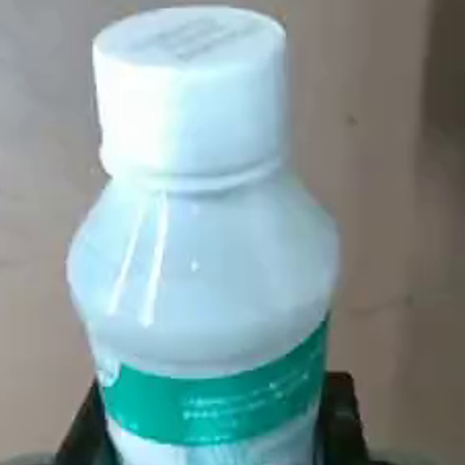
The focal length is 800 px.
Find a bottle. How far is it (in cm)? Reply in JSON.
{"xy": [202, 258], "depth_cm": 11.1}
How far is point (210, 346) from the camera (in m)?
0.112
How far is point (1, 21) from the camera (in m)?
0.221
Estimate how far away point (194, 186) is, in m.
0.110
